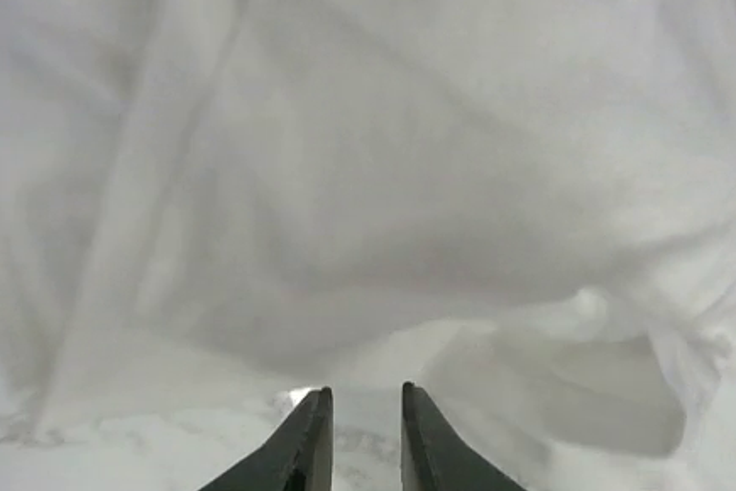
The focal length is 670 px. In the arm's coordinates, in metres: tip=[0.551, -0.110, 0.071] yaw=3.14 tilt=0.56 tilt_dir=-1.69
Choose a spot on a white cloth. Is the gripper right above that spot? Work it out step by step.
White cloth: pixel (555, 168)
Going straight down, the gripper lands at: (353, 322)
Gap right in the picture ≈ 0.059 m
Gap up in the picture ≈ 0.045 m
Picture right, in the arm's axes = (cos(yaw), sin(yaw)) = (cos(3.14), sin(3.14)) = (-1.000, 0.002)
Picture up, in the arm's axes = (-sin(yaw), cos(yaw)) = (-0.002, -1.000)
Move = gap right × picture right + gap up × picture up = 0.059 × (-1.000, 0.002) + 0.045 × (-0.002, -1.000) = (-0.059, -0.045) m
Goal = tip + move = (0.551, -0.110) + (-0.059, -0.045) = (0.492, -0.155) m
Distance to move = √((-0.059)² + (-0.045)²) = 0.074 m
Lined up (within 0.02 m)? 0.074 ≥ 0.02, so no
